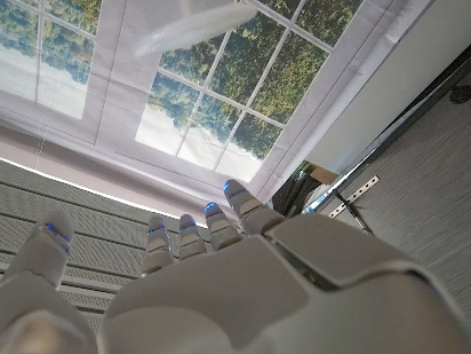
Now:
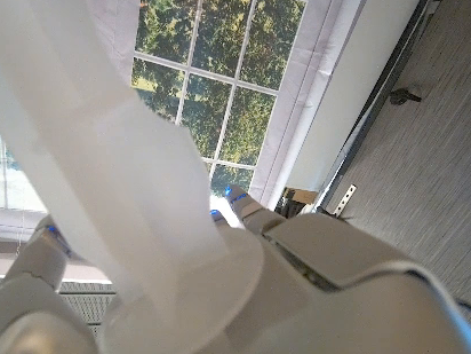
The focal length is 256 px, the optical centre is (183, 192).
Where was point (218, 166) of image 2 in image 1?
[248, 115]
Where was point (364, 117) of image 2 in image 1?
[413, 108]
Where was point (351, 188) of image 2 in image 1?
[374, 179]
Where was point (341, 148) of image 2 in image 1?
[378, 135]
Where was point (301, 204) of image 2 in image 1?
[317, 182]
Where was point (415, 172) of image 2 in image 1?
[447, 179]
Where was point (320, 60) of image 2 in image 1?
[391, 22]
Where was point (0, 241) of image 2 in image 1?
[25, 133]
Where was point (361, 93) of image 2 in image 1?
[421, 80]
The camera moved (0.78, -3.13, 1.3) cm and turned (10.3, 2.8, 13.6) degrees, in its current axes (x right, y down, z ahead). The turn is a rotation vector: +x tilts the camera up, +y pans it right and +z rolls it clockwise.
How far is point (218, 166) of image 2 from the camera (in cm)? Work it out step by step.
Same point in image 1: (248, 115)
Lens distortion: small, but non-square pixels can throw off triangulation
Depth ≈ 72.0 cm
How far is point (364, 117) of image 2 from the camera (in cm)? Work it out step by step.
Same point in image 1: (413, 108)
Lens distortion: small, but non-square pixels can throw off triangulation
Depth ≈ 155.8 cm
